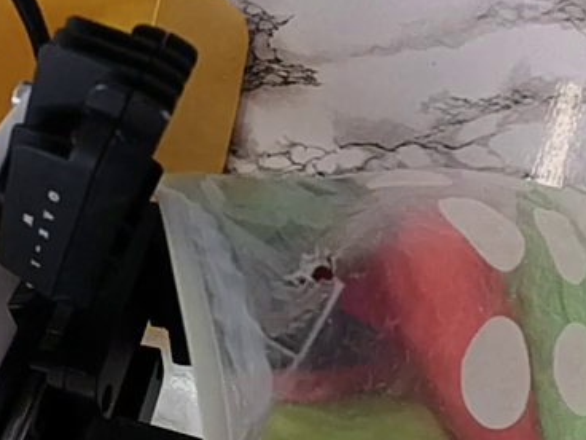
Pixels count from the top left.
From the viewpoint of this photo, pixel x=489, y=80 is 31.1cm away.
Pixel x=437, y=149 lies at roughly 32.2cm from the camera.
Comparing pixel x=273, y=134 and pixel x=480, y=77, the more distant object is pixel x=273, y=134.
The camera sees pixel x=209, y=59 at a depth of 33.2cm.
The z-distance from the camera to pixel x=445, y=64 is 32.4cm.
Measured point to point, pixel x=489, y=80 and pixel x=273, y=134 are 14.9cm apart.
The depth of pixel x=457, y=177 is 31.0cm.
